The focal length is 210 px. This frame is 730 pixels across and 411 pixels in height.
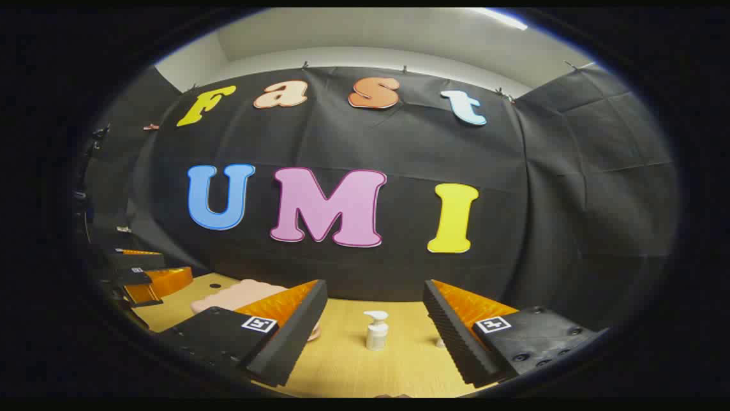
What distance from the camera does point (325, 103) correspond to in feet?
2.273

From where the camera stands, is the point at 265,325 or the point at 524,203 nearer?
the point at 265,325

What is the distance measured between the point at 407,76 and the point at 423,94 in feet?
0.490

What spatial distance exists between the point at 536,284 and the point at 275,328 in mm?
964

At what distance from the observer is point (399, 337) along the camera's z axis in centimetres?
48.5

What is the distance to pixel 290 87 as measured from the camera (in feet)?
2.252

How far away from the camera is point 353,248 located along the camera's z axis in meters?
0.671

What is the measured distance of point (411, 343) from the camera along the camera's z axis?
45.1 centimetres

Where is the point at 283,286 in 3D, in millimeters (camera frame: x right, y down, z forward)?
(-318, 354, 685)

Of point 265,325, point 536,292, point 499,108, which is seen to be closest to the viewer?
point 265,325

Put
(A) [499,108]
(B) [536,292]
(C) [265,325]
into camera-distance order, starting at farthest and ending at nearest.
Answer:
(A) [499,108], (B) [536,292], (C) [265,325]

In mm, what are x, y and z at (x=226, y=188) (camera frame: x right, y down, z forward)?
(-516, -73, 629)

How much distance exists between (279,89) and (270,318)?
92.7 centimetres

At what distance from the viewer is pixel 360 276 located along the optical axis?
0.687 metres

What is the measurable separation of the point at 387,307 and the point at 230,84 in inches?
53.50

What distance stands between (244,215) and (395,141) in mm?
629

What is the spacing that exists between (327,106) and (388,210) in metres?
0.510

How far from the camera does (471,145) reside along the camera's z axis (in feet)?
2.272

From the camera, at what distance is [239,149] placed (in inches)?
25.37

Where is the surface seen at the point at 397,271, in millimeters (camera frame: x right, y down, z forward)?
(113, 267, 683)

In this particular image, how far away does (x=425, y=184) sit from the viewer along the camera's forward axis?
672mm

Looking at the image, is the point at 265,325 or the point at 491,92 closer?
the point at 265,325

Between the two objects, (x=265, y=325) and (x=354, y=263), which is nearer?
(x=265, y=325)
